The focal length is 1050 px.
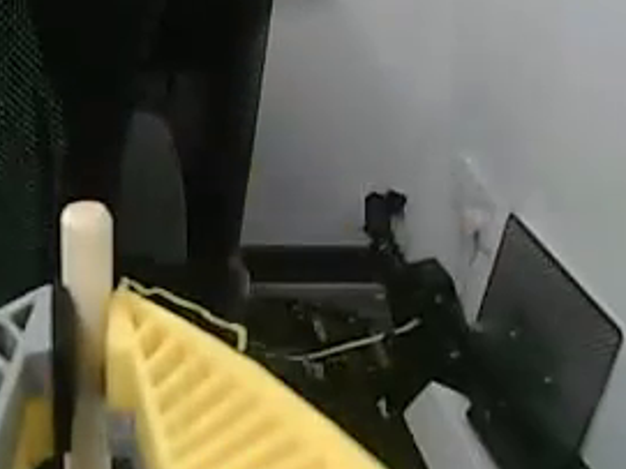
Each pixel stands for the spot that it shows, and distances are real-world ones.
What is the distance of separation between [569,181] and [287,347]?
536mm

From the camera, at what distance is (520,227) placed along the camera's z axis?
1.407m

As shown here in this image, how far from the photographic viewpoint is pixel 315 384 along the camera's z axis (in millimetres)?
1567

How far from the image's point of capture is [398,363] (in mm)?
1575

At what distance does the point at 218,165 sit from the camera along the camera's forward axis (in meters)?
1.613

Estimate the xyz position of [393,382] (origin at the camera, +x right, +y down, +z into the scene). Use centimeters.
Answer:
(11.0, 20.7, 156.4)

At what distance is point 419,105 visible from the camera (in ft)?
5.443

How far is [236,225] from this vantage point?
5.459 feet

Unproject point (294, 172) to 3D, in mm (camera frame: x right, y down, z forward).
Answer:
(-29, -101, 1737)

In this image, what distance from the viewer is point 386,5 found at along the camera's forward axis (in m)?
1.598

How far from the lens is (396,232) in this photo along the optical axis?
68.81 inches

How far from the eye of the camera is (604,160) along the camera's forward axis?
1234 millimetres

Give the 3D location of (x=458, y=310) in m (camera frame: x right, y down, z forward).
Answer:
(0.203, 0.106, 1.578)
